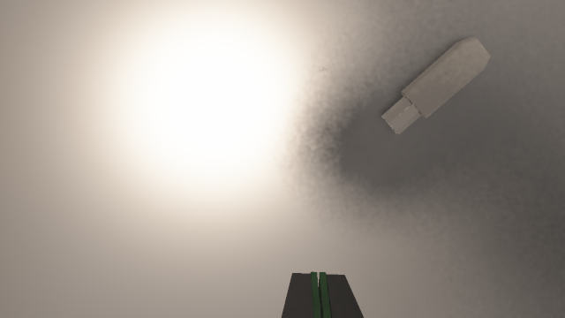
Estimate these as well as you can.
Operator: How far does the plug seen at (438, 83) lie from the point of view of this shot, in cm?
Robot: ~19 cm
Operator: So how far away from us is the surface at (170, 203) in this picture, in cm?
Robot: ~22 cm
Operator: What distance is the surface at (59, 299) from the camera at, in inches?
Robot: ~10 in
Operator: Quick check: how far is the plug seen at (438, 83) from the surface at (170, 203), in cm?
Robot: ~16 cm
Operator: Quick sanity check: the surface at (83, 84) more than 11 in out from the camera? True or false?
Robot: False
